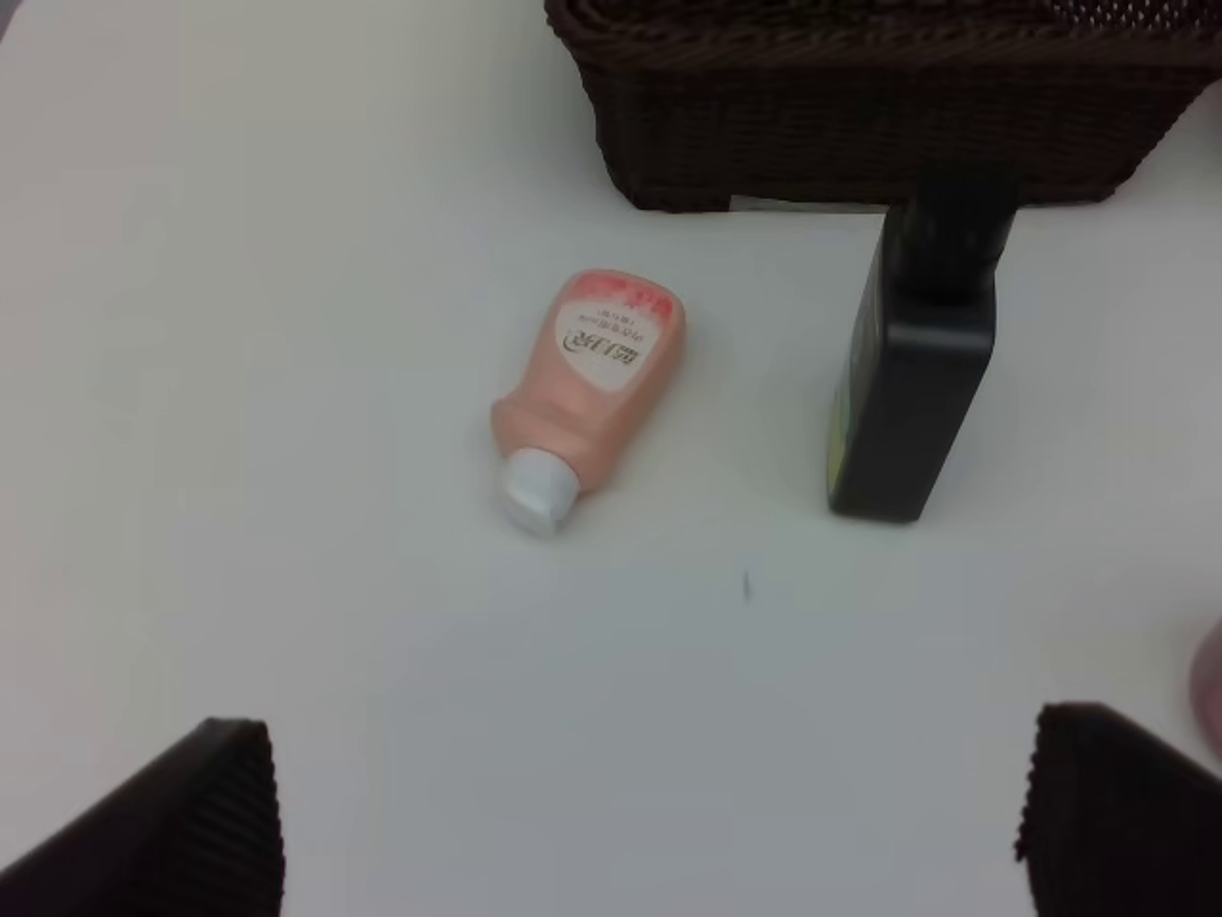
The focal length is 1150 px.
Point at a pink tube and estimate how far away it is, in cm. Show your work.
Pixel: (590, 392)
Edge pixels: (525, 368), (637, 434)
Apparent size = √((637 - 525)² + (434 - 368)²) = 130 px
True size ≈ 4.9 cm
Distance = focal length · true size / apparent size = 1150 · 4.9 / 130 = 43.3 cm
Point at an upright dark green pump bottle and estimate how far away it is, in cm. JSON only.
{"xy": [913, 384], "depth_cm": 36.0}
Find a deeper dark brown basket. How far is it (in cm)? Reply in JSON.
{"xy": [877, 132], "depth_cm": 48.7}
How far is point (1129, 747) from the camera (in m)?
0.11
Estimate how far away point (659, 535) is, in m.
0.43
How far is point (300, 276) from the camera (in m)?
0.50
